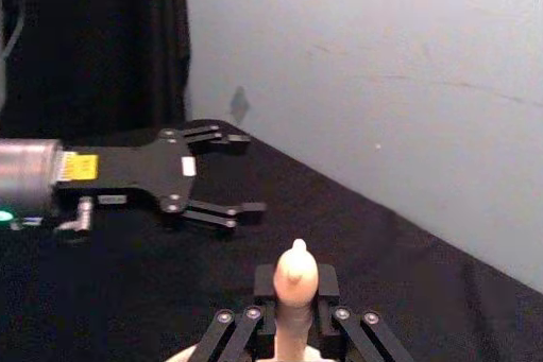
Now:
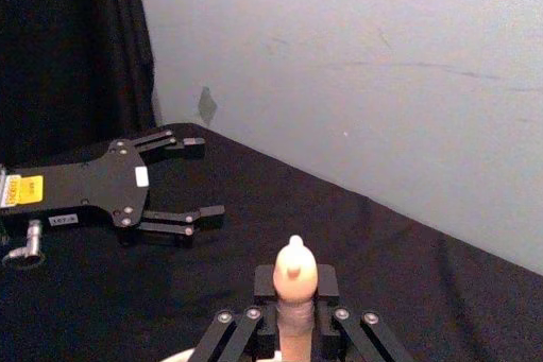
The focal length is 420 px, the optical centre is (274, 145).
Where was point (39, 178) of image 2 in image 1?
[93, 158]
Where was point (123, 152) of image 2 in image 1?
[172, 141]
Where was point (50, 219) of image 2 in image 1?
[100, 197]
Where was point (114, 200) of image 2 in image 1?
[161, 185]
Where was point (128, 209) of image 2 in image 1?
[174, 196]
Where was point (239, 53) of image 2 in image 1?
[279, 56]
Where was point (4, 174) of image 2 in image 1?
[62, 150]
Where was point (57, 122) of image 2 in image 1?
[92, 106]
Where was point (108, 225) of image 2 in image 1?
[154, 209]
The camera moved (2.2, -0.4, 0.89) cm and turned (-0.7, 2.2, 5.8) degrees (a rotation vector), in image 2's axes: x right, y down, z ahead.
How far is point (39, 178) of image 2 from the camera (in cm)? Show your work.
In image 1: (93, 158)
Lens distortion: small
Without the rotation = (93, 158) rotated by (0.7, -2.2, -5.8) degrees = (76, 172)
Disparity in x = 76 − 39 = 37 px
Pixels from centre = 76 − 274 = -198 px
Depth = (focal length × move right − pixels from centre × move ahead) ÷ disparity = (420 × 2.2 − (-198) × 0.89) ÷ 37 = (924 − (-176.22)) ÷ 37 = 1100.22 ÷ 37 = 29.7 cm
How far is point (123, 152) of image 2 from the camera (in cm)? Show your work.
In image 1: (172, 141)
Lens distortion: small
Without the rotation = (172, 141) rotated by (0.7, -2.2, -5.8) degrees = (155, 147)
Disparity in x = 155 − 123 = 32 px
Pixels from centre = 155 − 274 = -119 px
Depth = (focal length × move right − pixels from centre × move ahead) ÷ disparity = (420 × 2.2 − (-119) × 0.89) ÷ 32 = (924 − (-105.91)) ÷ 32 = 1029.91 ÷ 32 = 32.2 cm
